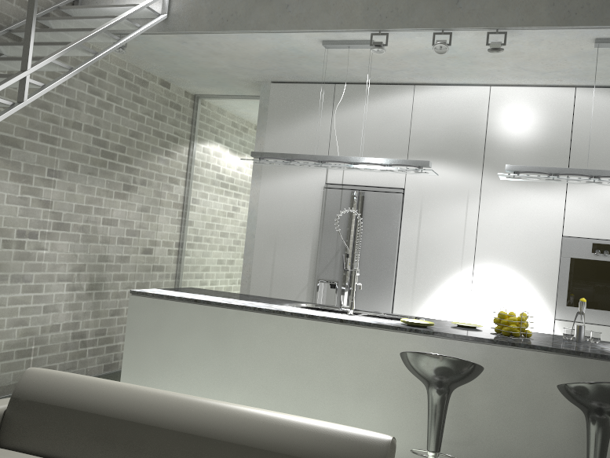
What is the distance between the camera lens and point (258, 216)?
679 centimetres

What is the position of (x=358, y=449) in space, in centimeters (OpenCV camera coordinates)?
(21, 86, 271)

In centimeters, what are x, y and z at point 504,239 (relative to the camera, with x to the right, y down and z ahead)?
(172, 9, 601)

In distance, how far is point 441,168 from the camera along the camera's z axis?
245 inches

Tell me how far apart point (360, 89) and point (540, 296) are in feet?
8.09

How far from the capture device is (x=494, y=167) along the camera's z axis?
6070 mm

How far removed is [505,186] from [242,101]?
309cm

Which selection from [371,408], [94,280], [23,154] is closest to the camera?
[371,408]

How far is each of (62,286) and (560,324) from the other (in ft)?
13.9

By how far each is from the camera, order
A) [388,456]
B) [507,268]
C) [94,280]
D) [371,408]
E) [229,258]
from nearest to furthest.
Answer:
[388,456] → [371,408] → [507,268] → [94,280] → [229,258]

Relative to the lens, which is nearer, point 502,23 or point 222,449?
point 222,449

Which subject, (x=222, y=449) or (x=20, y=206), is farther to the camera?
(x=20, y=206)

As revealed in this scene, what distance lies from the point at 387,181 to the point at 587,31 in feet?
7.52

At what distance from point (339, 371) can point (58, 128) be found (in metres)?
3.15

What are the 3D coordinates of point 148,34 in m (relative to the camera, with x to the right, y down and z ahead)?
(-1.27, -1.58, 5.65)

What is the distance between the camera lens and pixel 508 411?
4.11 metres

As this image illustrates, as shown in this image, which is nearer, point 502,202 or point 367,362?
point 367,362

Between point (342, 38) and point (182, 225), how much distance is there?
336cm

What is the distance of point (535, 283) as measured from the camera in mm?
5905

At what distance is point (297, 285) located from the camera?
662cm

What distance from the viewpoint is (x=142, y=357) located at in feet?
16.3

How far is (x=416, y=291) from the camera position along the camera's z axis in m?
6.24

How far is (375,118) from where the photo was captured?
6.46 m
